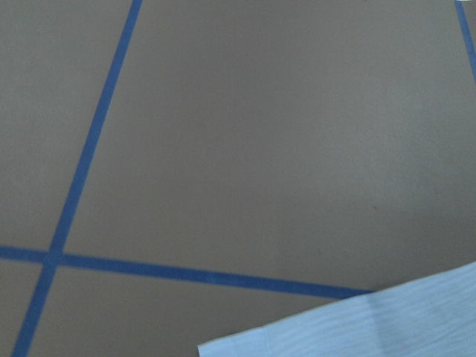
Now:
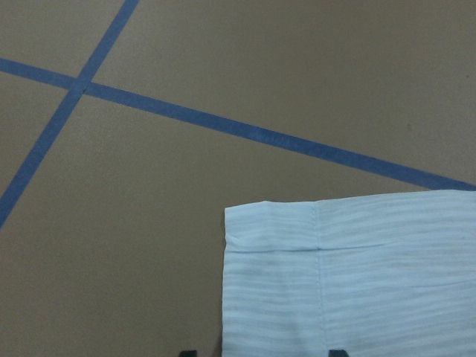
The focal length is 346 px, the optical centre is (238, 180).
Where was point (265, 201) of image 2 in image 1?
[227, 336]
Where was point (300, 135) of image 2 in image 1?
[243, 272]
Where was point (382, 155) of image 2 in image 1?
[303, 277]
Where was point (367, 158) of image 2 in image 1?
[293, 282]
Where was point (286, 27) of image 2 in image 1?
[218, 173]
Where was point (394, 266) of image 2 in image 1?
out of view
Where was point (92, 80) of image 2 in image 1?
[63, 251]
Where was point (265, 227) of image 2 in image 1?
out of view
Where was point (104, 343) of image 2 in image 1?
out of view
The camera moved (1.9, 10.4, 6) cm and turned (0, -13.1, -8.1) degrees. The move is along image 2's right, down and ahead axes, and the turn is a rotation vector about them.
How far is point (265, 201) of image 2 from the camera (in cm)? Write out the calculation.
Same point in image 1: (227, 336)
Lens distortion: small
Corrected for the turn = (227, 336) rotated by (0, 13.1, 8.1) degrees = (284, 340)
Shift in y = 340 − 201 = 139 px
Pixels from centre = 340 − 180 = 160 px
Depth = (focal length × move down − pixels from centre × move ahead) / shift = (346 × 10.4 − 160 × 6) / 139 = (3598.4 − 960) / 139 = 2638.4 / 139 = 19.0 cm
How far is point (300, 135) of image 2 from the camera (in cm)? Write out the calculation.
Same point in image 1: (243, 272)
Lens distortion: small
Corrected for the turn = (243, 272) rotated by (0, 13.1, 8.1) degrees = (310, 280)
Shift in y = 280 − 135 = 145 px
Pixels from centre = 280 − 180 = 100 px
Depth = (focal length × move down − pixels from centre × move ahead) / shift = (346 × 10.4 − 100 × 6) / 145 = (3598.4 − 600) / 145 = 2998.4 / 145 = 20.7 cm
